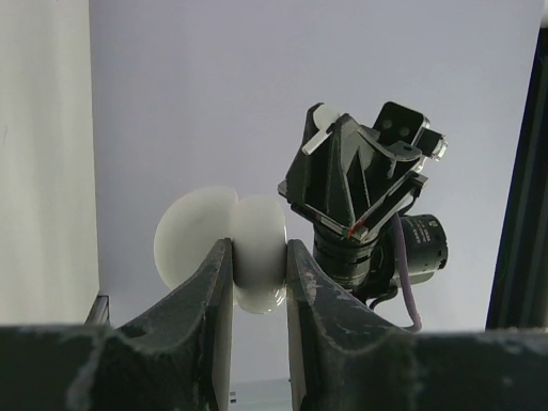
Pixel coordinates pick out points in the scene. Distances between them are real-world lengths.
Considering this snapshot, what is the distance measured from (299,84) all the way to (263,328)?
530 millimetres

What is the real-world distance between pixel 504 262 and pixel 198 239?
258.7 cm

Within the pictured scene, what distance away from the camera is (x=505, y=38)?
0.89 metres

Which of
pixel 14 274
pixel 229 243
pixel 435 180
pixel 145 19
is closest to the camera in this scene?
pixel 229 243

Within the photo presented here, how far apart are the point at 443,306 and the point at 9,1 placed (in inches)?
41.25

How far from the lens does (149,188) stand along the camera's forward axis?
809 mm

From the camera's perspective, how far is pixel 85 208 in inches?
25.75

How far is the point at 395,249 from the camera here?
0.38 meters

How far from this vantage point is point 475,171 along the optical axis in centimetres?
96.2

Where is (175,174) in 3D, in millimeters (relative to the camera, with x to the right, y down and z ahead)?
(-193, -61, 814)

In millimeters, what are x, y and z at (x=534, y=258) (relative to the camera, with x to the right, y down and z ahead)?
(1374, 281, 2215)

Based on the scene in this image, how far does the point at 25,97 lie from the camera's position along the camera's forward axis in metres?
0.38

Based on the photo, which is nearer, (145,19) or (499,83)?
(145,19)

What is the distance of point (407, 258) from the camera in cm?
38.1

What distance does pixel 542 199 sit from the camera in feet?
7.17

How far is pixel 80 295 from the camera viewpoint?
0.62 metres

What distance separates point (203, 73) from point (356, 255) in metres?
0.55

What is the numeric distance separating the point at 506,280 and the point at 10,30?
8.607ft

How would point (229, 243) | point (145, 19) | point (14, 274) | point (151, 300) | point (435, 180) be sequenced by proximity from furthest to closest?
point (435, 180) > point (151, 300) > point (145, 19) > point (14, 274) > point (229, 243)

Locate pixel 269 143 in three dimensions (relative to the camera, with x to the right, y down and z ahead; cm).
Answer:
(-0.9, -12.5, 83.7)

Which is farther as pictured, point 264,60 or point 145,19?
point 264,60

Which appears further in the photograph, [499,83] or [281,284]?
[499,83]

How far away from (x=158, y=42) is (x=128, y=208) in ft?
1.05
